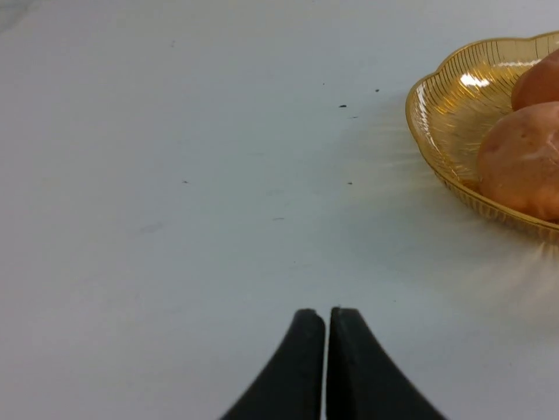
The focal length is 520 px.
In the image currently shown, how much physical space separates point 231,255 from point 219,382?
8.4cm

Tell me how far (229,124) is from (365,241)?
17.3 cm

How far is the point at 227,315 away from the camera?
0.28m

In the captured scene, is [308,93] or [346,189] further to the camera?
[308,93]

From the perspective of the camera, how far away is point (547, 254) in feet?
0.95

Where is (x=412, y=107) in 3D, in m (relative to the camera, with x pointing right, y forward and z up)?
(0.091, 0.354, 0.070)

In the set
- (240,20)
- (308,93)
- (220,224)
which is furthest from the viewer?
(240,20)

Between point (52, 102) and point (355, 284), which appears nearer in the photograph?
point (355, 284)

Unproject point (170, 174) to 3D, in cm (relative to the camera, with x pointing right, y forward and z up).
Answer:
(-7.8, 38.4, 2.5)

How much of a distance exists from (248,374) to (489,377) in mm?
112

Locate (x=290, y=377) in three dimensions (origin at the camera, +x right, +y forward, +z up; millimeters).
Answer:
(2, 85, -27)

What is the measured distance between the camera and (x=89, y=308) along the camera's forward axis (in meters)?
0.29

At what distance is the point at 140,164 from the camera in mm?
397

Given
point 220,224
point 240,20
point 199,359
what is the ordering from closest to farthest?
point 199,359 → point 220,224 → point 240,20

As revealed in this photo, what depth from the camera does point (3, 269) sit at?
0.33 m

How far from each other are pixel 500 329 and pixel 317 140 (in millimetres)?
200

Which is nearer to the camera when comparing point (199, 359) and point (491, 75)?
point (199, 359)

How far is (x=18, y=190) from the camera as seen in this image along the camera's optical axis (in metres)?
0.39

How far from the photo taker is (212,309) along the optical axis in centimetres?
28.4

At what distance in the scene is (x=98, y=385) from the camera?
0.841 ft

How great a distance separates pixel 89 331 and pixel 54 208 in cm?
11.7

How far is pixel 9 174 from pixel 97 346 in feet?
0.63

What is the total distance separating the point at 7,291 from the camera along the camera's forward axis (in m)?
0.31
